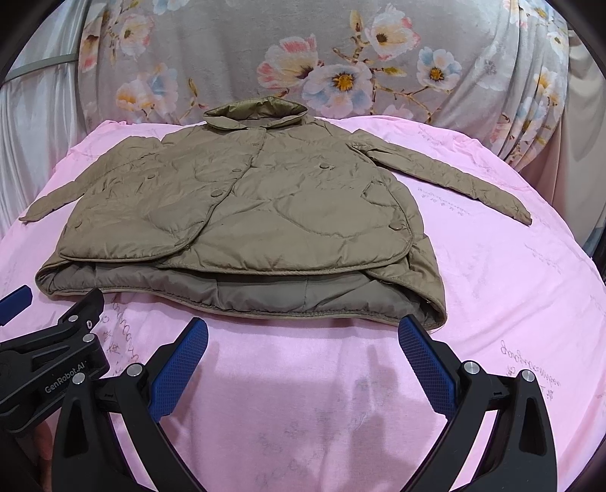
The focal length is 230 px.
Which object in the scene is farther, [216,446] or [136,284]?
[136,284]

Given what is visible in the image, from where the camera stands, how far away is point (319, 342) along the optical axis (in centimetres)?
14.6

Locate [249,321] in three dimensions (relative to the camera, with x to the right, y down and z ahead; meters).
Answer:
(-0.038, 0.046, 0.154)

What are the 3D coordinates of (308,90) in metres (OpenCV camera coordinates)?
(0.011, -0.489, 0.579)

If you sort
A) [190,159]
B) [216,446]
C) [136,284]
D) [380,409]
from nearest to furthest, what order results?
[216,446], [380,409], [136,284], [190,159]

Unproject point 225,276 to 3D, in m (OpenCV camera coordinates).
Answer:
(-0.054, 0.015, 0.154)

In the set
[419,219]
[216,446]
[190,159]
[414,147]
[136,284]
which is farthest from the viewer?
[414,147]

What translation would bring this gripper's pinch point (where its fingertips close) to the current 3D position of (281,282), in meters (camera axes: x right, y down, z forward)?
(-0.016, -0.018, 0.023)

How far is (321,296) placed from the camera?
5.62 inches

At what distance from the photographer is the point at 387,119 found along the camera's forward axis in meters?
0.628

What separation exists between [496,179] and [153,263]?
74.5 cm

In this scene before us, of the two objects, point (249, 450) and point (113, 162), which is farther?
point (113, 162)

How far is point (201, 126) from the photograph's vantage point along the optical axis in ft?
1.662

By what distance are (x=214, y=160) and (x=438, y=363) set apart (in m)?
0.366

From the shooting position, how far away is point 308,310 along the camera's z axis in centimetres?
14.3

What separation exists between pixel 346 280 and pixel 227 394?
0.108m

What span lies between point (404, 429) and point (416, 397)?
22 mm

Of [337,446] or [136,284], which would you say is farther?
[136,284]

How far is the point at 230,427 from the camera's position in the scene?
100 mm

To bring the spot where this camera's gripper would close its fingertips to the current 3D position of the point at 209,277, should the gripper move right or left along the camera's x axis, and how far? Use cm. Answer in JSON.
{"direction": "left", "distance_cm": 6.7}

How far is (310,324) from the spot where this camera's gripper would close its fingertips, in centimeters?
2.9

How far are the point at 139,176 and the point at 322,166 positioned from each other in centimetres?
28.4

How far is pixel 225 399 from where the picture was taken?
11.2 centimetres

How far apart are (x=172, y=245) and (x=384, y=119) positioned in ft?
2.373

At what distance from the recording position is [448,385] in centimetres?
6.1

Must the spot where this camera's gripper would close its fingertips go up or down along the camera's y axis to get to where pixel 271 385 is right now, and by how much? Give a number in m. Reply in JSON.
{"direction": "down", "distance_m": 0.041}

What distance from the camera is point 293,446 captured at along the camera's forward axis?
0.311ft
